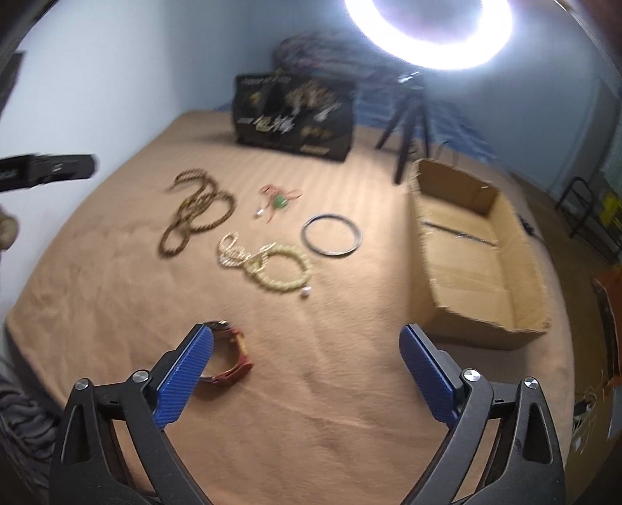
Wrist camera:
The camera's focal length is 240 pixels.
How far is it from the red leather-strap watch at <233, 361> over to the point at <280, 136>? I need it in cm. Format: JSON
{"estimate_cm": 38.3}

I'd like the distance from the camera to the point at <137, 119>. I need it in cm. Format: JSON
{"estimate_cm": 41.3}

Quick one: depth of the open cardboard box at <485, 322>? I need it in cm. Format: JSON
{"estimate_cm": 14.9}

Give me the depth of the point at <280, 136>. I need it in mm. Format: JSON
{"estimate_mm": 404}

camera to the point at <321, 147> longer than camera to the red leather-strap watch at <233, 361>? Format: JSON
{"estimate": true}

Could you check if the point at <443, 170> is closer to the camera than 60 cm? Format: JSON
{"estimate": true}

